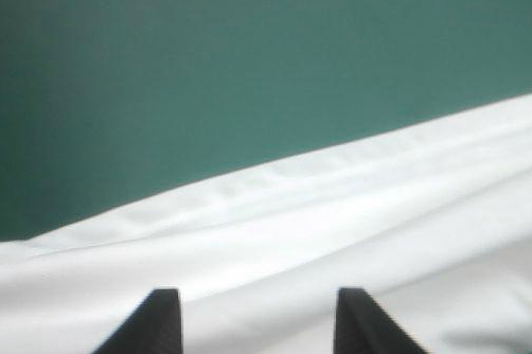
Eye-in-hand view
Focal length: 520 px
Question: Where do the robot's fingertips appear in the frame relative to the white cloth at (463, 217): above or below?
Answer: below

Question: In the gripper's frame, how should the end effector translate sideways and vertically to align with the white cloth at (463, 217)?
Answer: 11.8 centimeters to the right, 5.2 centimeters down

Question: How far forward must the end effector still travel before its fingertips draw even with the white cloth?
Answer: 17.4 centimeters

